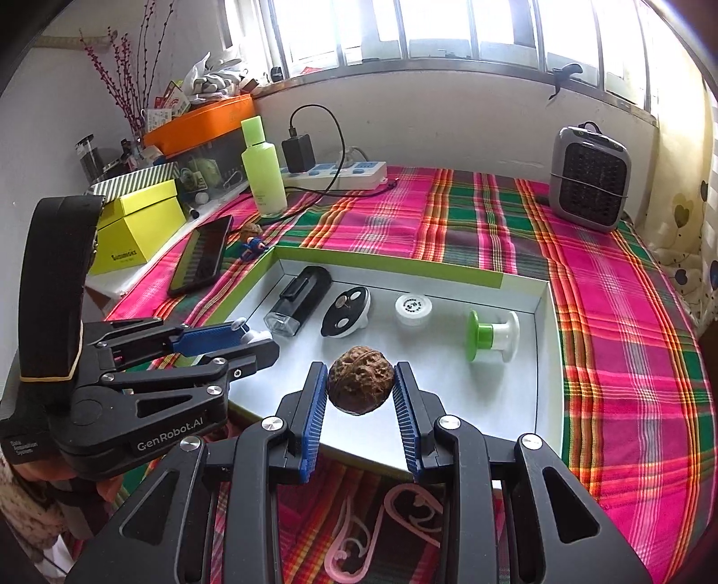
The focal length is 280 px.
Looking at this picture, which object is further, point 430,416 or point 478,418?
point 478,418

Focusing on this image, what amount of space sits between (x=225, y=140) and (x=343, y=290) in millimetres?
505

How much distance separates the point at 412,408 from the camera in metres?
0.085

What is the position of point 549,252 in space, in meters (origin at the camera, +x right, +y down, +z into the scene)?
(0.208, -0.053, 0.244)

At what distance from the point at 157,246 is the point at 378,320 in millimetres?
435

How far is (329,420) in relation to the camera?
15.9 centimetres

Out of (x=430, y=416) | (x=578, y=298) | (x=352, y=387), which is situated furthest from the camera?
(x=578, y=298)

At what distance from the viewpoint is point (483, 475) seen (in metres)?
0.054

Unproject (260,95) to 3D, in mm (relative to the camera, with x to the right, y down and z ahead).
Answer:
(-233, -498, 500)

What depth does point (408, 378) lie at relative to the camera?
103 mm

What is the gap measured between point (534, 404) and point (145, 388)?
21.5 cm

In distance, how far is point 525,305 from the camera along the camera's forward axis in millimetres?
186

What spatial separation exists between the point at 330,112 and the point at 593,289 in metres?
0.573

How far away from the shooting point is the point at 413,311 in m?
0.187

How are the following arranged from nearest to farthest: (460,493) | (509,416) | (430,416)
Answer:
1. (460,493)
2. (430,416)
3. (509,416)

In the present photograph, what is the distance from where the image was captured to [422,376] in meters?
0.172

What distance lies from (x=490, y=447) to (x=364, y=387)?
5.4 cm

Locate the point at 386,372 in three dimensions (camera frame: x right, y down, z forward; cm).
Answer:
(1.2, 2.9, 11.0)

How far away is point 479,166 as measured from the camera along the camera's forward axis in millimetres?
478

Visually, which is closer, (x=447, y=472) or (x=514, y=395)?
(x=447, y=472)

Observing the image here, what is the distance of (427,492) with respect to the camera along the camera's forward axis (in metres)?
0.107

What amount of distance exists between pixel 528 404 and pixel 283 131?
697mm
